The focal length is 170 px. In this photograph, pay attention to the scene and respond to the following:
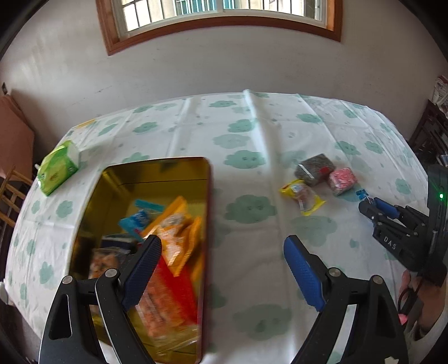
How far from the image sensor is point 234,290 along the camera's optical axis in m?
0.167

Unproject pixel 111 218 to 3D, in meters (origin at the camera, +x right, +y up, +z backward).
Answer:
(-0.176, -0.044, -0.228)

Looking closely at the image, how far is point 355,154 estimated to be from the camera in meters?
0.275

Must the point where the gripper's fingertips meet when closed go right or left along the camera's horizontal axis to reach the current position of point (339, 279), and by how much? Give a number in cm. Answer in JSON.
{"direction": "right", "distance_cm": 5.6}

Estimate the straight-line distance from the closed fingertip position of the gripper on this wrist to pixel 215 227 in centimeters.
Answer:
8.4

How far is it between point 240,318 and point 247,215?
0.422ft

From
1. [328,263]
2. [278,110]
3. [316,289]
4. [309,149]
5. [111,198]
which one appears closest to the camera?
[316,289]

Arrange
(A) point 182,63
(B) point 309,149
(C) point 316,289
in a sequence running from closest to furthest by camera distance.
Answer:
1. (C) point 316,289
2. (B) point 309,149
3. (A) point 182,63

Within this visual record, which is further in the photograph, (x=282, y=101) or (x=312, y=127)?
(x=282, y=101)

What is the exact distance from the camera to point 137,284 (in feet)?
0.229

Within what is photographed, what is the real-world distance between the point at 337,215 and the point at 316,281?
0.610ft

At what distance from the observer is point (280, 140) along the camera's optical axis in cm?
30.3

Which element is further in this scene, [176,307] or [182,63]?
[182,63]

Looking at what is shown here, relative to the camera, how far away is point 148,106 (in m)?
0.447

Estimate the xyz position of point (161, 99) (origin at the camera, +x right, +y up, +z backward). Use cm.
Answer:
(-43.2, 63.8, -103.5)

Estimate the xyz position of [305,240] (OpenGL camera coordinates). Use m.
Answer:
(0.103, -0.063, -0.192)

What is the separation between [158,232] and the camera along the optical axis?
0.178 meters

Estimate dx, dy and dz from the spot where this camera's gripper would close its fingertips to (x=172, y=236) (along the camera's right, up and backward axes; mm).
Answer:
(-51, -12, -37)

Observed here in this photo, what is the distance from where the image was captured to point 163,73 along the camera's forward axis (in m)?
0.883

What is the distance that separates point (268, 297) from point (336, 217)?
0.473ft

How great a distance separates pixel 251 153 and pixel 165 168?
143mm

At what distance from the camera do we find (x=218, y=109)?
389mm

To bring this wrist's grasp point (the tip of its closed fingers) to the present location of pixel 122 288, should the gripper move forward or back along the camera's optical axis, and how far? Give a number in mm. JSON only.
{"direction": "back", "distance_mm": 71}

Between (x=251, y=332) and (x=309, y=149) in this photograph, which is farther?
(x=309, y=149)

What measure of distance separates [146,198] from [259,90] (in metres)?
1.074

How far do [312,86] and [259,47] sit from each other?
458mm

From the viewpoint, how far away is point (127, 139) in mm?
348
